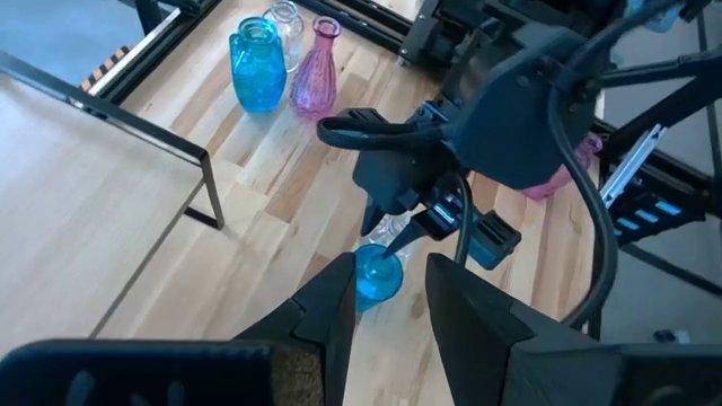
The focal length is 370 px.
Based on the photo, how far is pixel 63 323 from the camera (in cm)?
25.5

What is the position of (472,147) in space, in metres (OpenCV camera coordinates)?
(0.056, -0.031, 0.189)

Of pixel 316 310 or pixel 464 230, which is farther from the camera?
pixel 464 230

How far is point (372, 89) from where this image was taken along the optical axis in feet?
2.00

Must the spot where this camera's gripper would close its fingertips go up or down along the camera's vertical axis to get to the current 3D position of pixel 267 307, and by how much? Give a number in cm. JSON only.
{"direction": "down", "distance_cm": 10.0}

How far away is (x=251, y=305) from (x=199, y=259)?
0.270 ft

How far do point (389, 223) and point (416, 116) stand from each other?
19.7 cm

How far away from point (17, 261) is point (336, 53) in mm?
511

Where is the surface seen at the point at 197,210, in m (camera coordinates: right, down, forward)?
(-0.206, 0.005, 0.455)

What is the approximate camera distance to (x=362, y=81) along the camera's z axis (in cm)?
61.1

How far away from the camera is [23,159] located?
29.0 centimetres

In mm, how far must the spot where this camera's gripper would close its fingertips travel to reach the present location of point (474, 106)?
107

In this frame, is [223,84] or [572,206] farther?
[572,206]

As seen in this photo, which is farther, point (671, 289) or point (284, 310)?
point (671, 289)

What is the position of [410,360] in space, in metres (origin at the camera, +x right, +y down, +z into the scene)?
(0.057, 0.189, 0.448)

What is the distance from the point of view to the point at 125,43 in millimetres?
1515

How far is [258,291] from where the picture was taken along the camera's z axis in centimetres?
43.6

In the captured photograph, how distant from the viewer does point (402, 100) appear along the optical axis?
61.5 cm

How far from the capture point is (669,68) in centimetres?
51.5

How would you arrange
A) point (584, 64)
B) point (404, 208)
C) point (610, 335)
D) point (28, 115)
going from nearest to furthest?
1. point (584, 64)
2. point (404, 208)
3. point (28, 115)
4. point (610, 335)

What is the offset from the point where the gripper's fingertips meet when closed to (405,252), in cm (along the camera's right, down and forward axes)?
(4.8, 4.4, 39.6)

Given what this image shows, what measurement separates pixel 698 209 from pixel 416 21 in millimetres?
641

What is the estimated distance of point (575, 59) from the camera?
0.536 ft

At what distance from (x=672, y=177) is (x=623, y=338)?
113.4 cm

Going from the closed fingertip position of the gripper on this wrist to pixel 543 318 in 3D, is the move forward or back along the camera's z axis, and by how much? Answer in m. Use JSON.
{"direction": "back", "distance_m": 0.043}

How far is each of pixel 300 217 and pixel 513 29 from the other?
1.149 feet

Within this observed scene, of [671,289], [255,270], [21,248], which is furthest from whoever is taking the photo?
[671,289]
